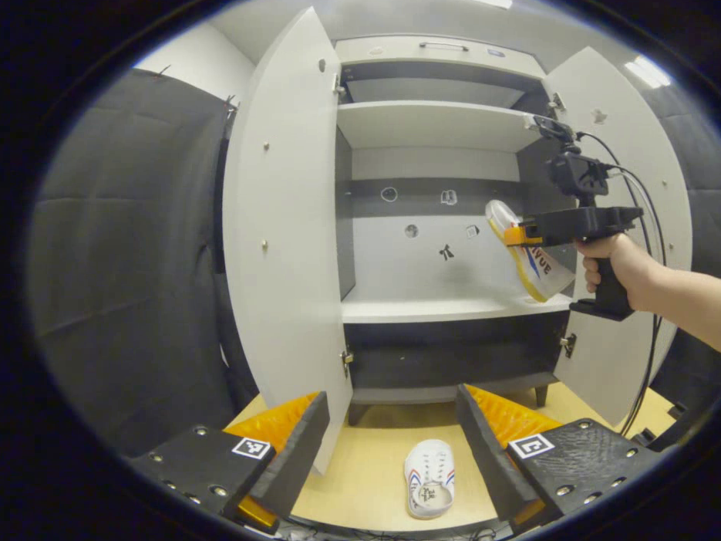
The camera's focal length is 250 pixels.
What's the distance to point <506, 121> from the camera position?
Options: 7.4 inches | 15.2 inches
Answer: 15.2 inches
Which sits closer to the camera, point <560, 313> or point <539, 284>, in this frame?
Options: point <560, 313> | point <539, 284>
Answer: point <539, 284>
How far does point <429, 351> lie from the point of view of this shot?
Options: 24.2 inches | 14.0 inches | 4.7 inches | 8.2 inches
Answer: 24.2 inches
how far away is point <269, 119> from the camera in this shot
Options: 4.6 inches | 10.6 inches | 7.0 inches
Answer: 7.0 inches
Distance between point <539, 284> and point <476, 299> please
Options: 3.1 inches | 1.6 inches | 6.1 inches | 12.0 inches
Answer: 6.1 inches
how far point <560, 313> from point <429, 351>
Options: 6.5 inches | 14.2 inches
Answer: 14.2 inches
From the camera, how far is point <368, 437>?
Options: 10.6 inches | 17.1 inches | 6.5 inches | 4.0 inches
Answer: 17.1 inches
